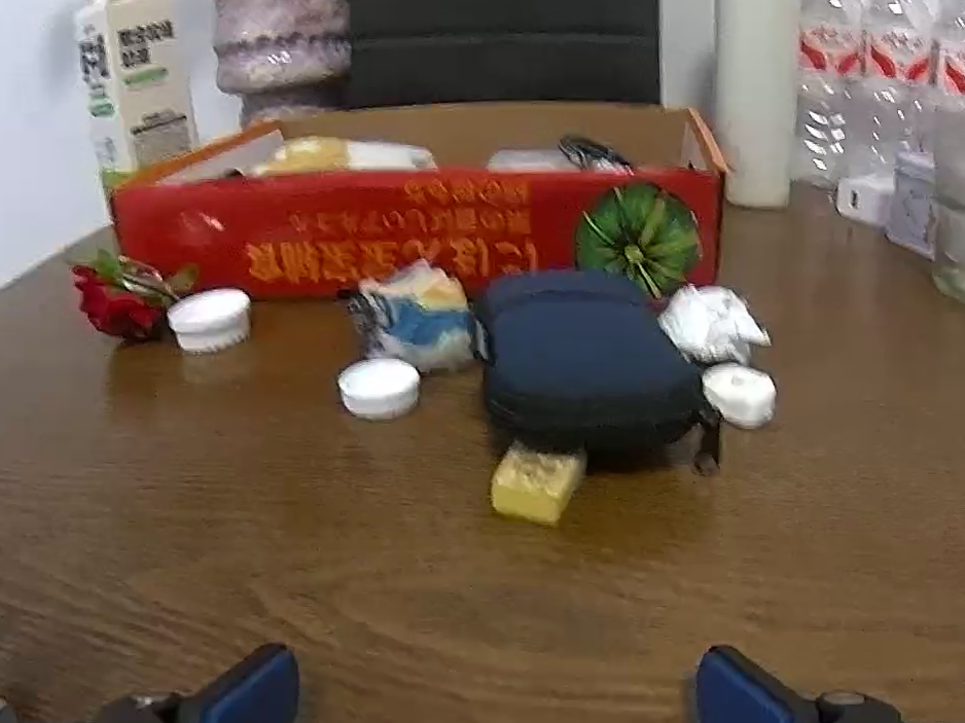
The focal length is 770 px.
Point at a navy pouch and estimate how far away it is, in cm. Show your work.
Location: (585, 361)
Opposite edges: (484, 370), (698, 368)
Span in the image = sqrt((698 - 484)^2 + (370 - 368)^2) = 214 px
Physical span: about 6.6 cm
Distance = focal length * physical span / span in the image = 770 * 6.6 / 214 = 23.7 cm
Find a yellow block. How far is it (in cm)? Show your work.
Location: (536, 485)
Opposite edges: (490, 477), (575, 492)
Span in the image = sqrt((575 - 490)^2 + (492 - 477)^2) = 86 px
Physical span: about 2.5 cm
Distance = focal length * physical span / span in the image = 770 * 2.5 / 86 = 22.4 cm
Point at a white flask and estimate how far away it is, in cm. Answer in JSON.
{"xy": [753, 51], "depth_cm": 45.7}
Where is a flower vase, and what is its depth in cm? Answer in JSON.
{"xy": [278, 10], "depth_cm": 52.9}
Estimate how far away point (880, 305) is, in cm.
36.6
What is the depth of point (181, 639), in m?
0.191
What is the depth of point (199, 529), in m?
0.231
